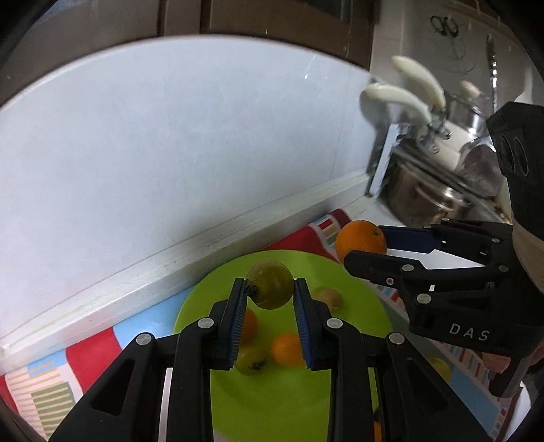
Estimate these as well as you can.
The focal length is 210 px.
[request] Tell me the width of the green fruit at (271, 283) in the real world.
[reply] about 0.027 metres
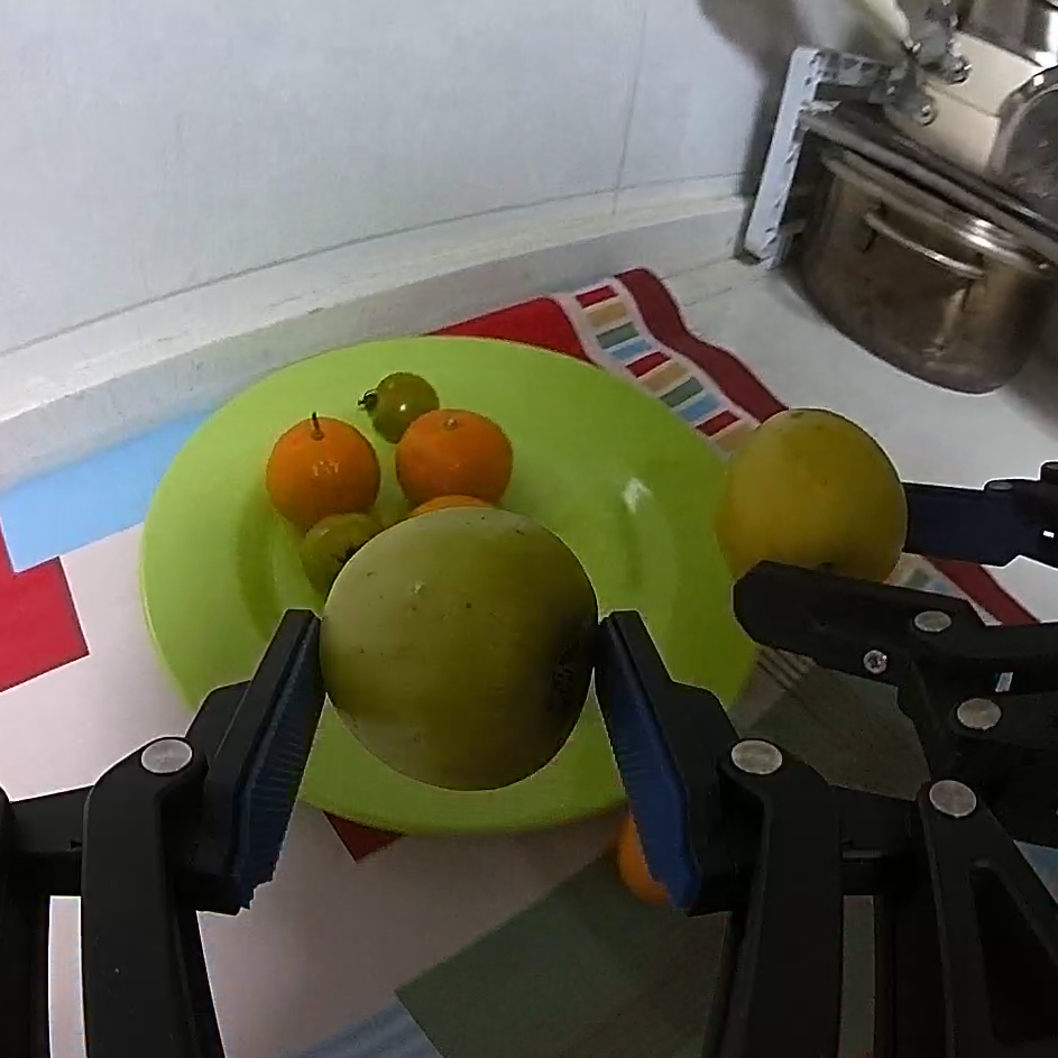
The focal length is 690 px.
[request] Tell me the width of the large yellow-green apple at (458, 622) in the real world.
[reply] about 0.044 metres
